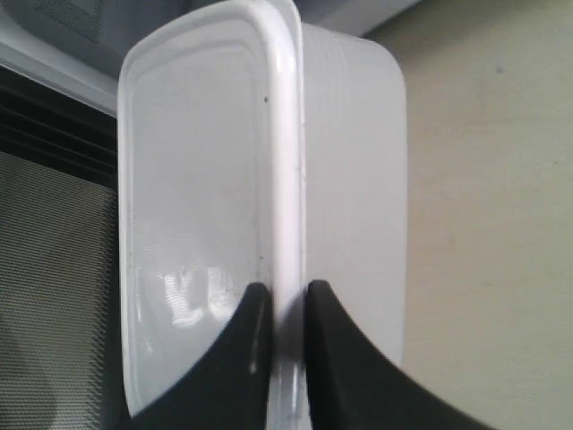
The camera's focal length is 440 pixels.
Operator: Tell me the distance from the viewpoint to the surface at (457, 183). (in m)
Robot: It's about 0.269 meters away.
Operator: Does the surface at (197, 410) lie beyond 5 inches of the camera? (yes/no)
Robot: No.
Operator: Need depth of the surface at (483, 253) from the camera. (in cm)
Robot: Somewhere near 24.5 centimeters.
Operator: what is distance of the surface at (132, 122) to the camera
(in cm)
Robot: The depth is 19.3 centimeters.
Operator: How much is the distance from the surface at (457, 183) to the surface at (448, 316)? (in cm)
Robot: Around 7.9 centimeters, point to point.
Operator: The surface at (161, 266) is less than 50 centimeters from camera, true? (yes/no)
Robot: Yes.
